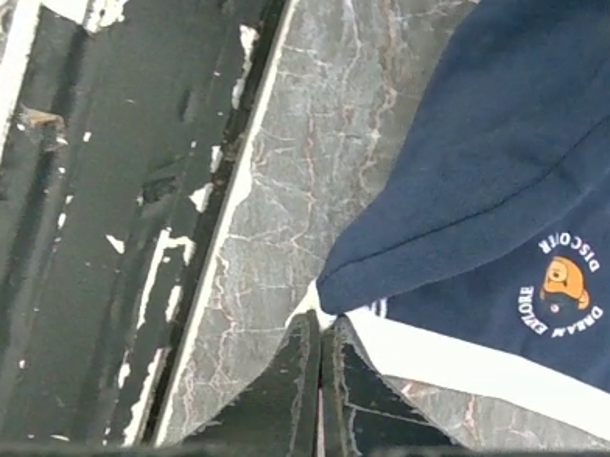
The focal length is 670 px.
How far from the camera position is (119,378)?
207 mm

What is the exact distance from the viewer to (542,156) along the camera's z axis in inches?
6.43

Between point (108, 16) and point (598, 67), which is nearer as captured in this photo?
point (598, 67)

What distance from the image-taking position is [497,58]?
177mm

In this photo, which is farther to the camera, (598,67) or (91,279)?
(91,279)

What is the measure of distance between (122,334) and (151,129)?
63 mm

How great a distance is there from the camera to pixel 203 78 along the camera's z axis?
202 mm

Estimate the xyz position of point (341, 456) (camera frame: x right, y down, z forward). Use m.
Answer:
(0.004, 0.025, 0.073)

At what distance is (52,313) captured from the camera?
20.0cm

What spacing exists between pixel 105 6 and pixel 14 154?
48 millimetres

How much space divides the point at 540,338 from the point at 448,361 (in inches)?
1.40

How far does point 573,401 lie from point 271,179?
0.466 ft

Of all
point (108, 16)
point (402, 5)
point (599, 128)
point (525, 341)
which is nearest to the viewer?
point (599, 128)

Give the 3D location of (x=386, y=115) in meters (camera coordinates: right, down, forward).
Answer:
(0.027, -0.036, 0.218)

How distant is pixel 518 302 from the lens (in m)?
0.233

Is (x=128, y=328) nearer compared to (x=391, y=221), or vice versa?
(x=391, y=221)

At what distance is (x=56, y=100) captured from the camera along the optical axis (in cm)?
19.2

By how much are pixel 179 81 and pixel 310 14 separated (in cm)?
4.5

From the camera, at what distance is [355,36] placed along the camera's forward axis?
0.212 metres

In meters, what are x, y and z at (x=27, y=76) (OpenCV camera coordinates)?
(-0.076, -0.042, 0.189)

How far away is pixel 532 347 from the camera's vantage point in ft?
0.779

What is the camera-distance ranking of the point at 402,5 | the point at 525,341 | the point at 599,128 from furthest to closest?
the point at 525,341
the point at 402,5
the point at 599,128

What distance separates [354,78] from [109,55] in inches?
2.89
